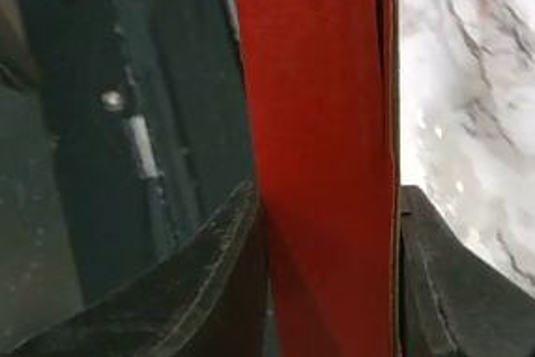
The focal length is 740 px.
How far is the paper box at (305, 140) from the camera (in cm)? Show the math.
Physical size ≈ 2.6 cm
Opposite edges: (252, 142), (398, 138)
Size in the image = √((398 - 252)² + (142 - 138)²) = 146 px
Distance = focal length × physical size / size in the image = 740 × 2.6 / 146 = 13.2 cm
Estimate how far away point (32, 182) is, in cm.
41.6
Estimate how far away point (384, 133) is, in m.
0.124
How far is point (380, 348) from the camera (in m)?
0.138
